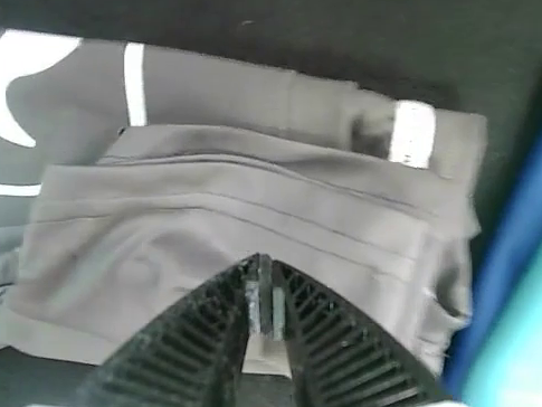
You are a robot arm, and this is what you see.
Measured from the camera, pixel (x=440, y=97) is eighteen centimetres away.
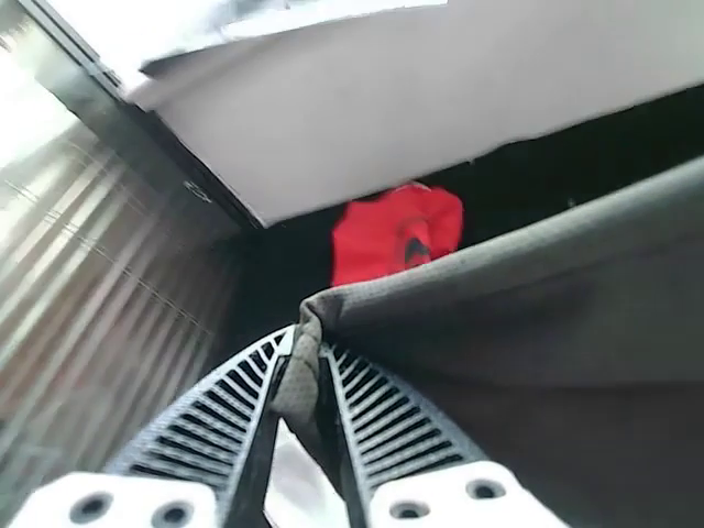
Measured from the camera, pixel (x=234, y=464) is eight centimetres away.
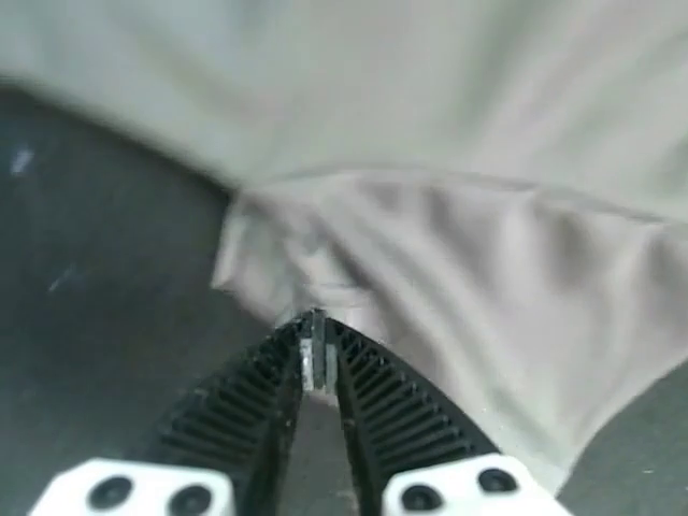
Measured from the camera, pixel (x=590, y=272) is fifteen centimetres away.
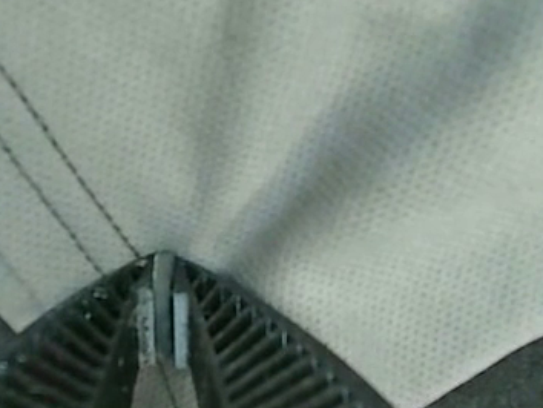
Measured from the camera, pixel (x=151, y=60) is thirteen centimetres away.
